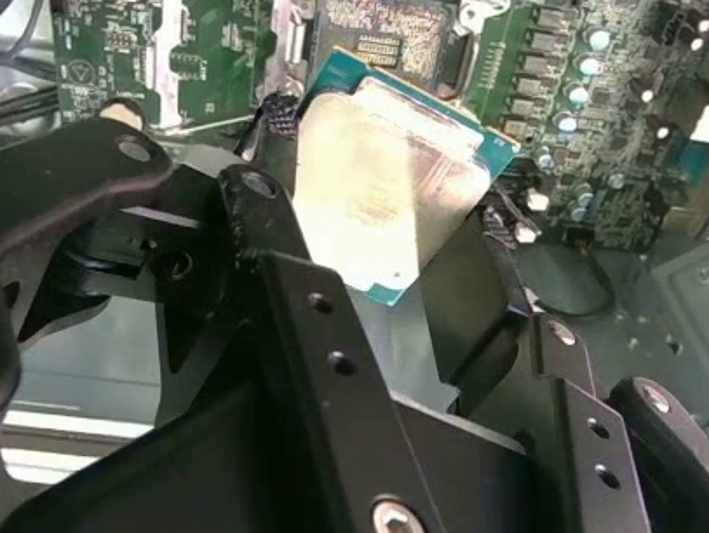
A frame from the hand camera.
What's the range from the camera to the surface at <683, 225>?
Answer: 13.0 inches
From the camera's point of view, which is nearer: the chip at <384, 190> or the surface at <582, 465>?
Answer: The surface at <582, 465>
In terms of depth, which comes first from the camera: the surface at <286, 11> or the surface at <669, 418>?
Answer: The surface at <669, 418>
Can you tell me which is farther away, the surface at <492, 497> or the surface at <375, 141>?
Answer: The surface at <375, 141>
Distance of the surface at <457, 124> from the lens?
Answer: 5.5 inches
